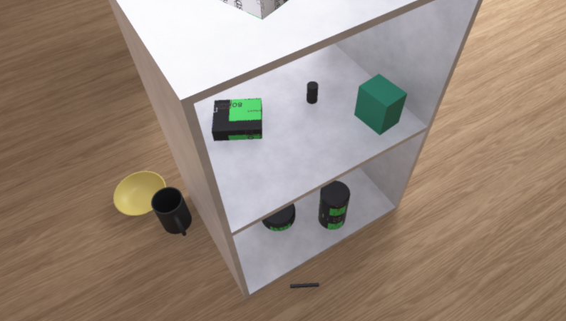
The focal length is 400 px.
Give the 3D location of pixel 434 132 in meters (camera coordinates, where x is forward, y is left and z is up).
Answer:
(1.149, -0.433, 0.080)

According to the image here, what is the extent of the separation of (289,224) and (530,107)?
818 mm

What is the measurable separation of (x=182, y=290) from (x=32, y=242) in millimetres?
411

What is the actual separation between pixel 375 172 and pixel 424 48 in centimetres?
40.1

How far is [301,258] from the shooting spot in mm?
922

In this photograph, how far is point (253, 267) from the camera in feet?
2.99

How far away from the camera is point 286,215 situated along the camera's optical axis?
95.1 centimetres

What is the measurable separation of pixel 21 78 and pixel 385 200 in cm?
125.1

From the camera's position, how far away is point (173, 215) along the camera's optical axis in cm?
91.3

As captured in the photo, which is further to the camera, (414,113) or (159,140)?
(159,140)

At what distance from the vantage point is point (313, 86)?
0.77 meters

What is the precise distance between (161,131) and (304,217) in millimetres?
509

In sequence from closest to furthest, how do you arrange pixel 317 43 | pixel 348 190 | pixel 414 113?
pixel 317 43
pixel 414 113
pixel 348 190

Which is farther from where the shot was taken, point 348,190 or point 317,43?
point 348,190

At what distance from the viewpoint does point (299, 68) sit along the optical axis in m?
0.86

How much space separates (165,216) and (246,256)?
208 millimetres

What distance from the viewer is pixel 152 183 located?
41.70 inches

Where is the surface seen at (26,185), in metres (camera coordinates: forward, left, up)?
(1.079, 0.701, -0.069)

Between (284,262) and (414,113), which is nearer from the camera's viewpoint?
(414,113)

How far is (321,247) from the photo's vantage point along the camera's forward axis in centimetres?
93.8

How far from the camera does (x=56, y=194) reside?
105.9cm

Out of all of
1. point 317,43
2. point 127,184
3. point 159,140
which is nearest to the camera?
point 317,43

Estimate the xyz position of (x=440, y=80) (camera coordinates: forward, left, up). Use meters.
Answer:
(0.670, -0.263, 0.133)
